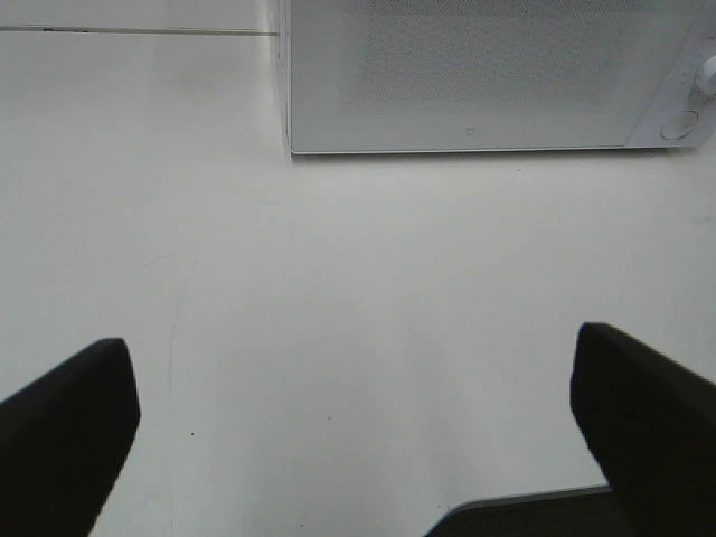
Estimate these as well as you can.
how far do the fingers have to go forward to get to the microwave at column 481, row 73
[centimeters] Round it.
About 41 cm.

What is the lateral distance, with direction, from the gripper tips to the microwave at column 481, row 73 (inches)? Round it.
Looks like 5 in to the right.

